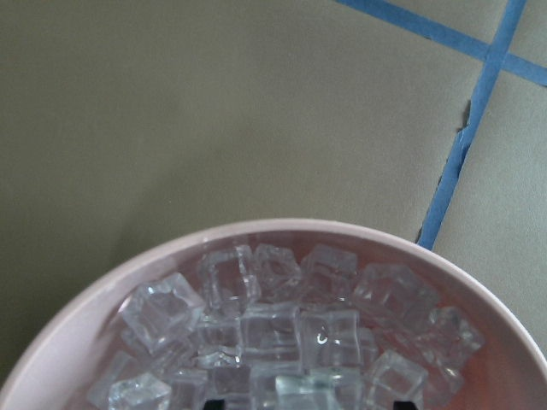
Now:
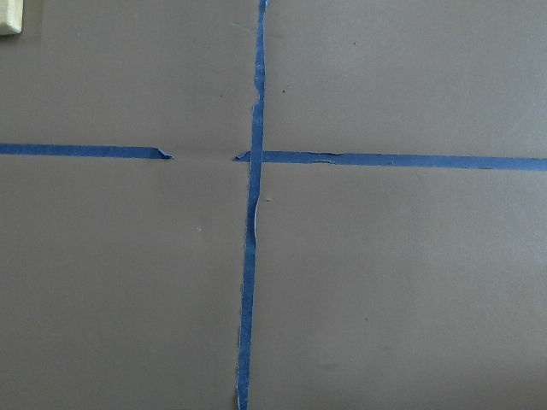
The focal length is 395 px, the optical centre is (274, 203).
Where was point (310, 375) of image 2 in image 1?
out of view
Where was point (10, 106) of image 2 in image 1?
out of view
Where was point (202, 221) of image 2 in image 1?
out of view
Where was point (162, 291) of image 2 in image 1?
out of view
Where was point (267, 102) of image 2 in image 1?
out of view
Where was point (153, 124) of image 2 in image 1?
out of view
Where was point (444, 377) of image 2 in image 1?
out of view
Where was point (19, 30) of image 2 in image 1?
out of view
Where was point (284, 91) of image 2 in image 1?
out of view
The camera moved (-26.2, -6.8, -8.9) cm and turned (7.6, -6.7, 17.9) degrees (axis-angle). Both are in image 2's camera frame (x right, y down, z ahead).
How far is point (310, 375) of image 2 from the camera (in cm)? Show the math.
Match in image 1: out of view, so can't triangulate
Depth ≈ 32.1 cm
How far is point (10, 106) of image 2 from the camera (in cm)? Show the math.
Match in image 1: out of view, so can't triangulate
Depth ≈ 35.6 cm
